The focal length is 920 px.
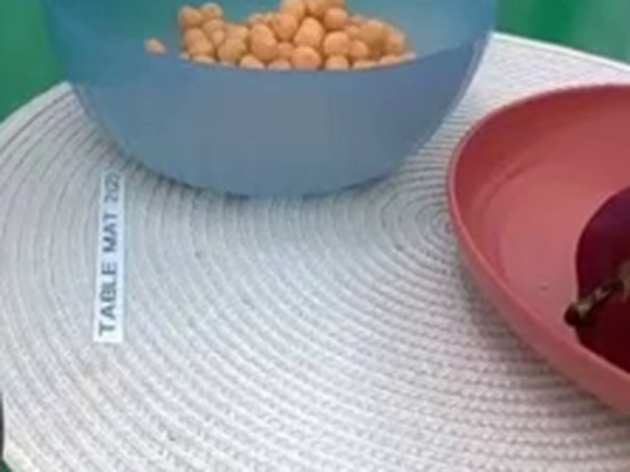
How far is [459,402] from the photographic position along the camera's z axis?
0.272 metres

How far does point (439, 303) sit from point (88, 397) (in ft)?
0.391

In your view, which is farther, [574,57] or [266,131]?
[574,57]

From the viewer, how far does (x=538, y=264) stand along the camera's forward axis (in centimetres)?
32.0

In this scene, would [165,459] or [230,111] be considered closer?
[165,459]

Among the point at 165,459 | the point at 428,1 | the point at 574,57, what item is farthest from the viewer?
the point at 574,57

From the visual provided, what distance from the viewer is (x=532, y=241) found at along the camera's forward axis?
329 millimetres

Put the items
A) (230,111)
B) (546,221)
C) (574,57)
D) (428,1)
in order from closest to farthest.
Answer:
(230,111) < (546,221) < (428,1) < (574,57)

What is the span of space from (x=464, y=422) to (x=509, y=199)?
106mm

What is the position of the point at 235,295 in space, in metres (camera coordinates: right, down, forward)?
(-0.027, 0.020, 0.300)

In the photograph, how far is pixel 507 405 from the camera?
27.2 cm

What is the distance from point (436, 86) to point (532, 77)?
0.162 m

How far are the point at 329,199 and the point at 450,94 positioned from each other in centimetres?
6.0

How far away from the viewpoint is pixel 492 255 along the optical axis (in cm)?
31.5

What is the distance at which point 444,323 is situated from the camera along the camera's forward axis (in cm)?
30.0

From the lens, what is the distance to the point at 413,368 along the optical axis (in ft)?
0.922

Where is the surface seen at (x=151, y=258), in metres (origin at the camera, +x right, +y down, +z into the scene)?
(-0.057, 0.008, 0.312)

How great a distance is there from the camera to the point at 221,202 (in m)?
0.343

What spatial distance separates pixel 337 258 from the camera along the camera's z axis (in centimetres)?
32.3

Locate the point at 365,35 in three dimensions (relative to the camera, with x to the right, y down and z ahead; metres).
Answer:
(0.021, -0.085, 0.394)

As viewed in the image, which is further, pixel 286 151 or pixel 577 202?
pixel 577 202

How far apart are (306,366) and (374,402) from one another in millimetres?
24

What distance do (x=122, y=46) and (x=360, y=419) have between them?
0.139 meters
